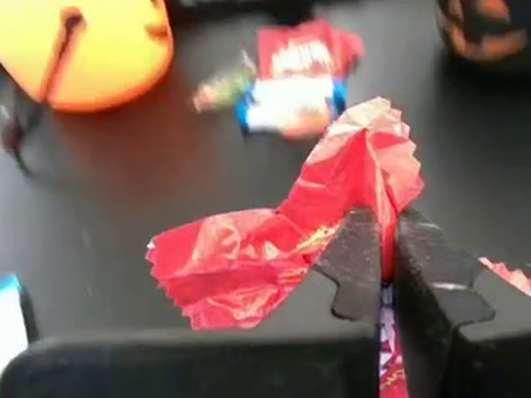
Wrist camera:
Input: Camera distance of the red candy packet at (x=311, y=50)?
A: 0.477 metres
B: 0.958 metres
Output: A
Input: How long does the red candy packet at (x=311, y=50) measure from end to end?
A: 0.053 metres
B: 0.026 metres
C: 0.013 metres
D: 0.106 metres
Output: D
